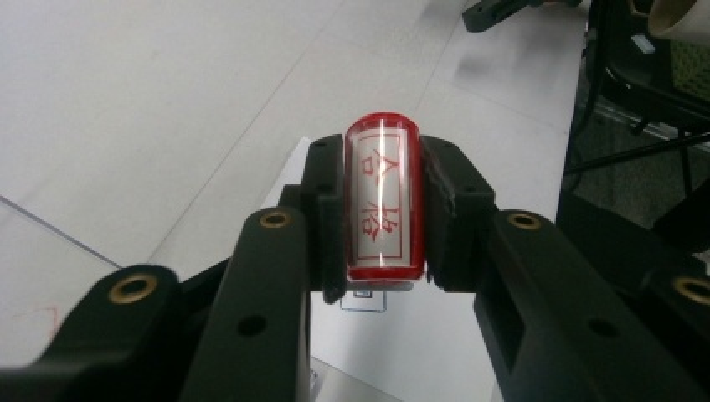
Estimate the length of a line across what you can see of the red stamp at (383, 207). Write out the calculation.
Actual size ≈ 4.8 cm
Opposite edges: (381, 112), (386, 281)
Size in the image = √((386 - 381)² + (281 - 112)²) = 169 px
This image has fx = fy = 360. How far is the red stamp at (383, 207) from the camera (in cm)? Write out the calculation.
Distance from the camera = focal length · actual size / size in the image = 360 · 4.8 / 169 = 10.2 cm
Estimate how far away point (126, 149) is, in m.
0.213
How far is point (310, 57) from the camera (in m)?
0.264
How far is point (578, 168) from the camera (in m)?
0.825
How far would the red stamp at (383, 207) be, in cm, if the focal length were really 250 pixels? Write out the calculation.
Distance from the camera = focal length · actual size / size in the image = 250 · 4.8 / 169 = 7.1 cm
